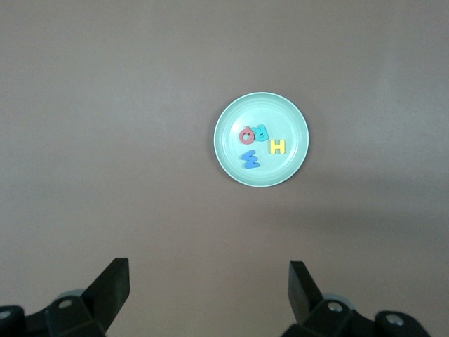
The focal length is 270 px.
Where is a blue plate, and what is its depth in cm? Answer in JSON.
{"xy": [261, 135], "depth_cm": 59.4}
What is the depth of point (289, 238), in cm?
62.4
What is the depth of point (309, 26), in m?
0.57
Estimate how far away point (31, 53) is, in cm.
61.3
